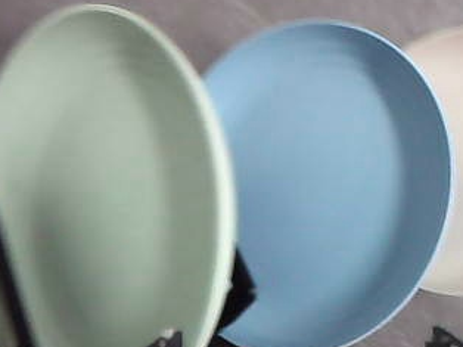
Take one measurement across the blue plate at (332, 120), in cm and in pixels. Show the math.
Physical size ≈ 18.8 cm
Edges: (323, 21), (343, 346)
Size in the image = √((343 − 323)² + (346 − 21)²) = 326 px
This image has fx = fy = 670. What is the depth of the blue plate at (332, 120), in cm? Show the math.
Distance from the camera = focal length × physical size / size in the image = 670 × 18.8 / 326 = 38.6 cm
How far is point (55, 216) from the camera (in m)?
0.364
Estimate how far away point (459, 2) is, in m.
0.835
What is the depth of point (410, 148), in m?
0.371
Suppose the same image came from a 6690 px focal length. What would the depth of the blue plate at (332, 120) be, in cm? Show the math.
Distance from the camera = focal length × physical size / size in the image = 6690 × 18.8 / 326 = 385.8 cm
